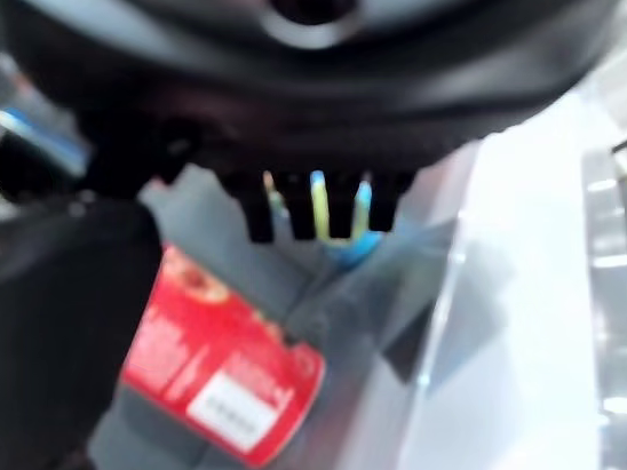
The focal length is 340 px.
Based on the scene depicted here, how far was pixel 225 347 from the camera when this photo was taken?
0.552ft

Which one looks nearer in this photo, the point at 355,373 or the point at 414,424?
the point at 414,424

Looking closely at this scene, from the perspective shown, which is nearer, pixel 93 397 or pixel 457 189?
pixel 93 397

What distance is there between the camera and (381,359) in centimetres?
13.3

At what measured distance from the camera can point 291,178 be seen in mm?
93

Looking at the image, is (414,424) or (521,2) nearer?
(521,2)

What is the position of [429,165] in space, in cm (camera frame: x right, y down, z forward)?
(2.6, -1.5, 7.5)

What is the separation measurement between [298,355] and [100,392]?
0.12 metres

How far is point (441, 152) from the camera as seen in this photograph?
7.0cm

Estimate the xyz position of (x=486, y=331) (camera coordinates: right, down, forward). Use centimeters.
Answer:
(5.7, 3.2, 11.1)

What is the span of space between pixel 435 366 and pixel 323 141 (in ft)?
0.25

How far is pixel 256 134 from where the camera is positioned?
2.44 inches

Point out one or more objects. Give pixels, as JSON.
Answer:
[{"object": "can", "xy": [223, 368]}]

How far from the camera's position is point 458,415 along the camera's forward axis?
0.306ft

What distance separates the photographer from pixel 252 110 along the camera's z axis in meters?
0.06

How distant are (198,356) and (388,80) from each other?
0.15 meters

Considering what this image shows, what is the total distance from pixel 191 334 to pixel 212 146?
12.7cm

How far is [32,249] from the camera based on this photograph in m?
0.06
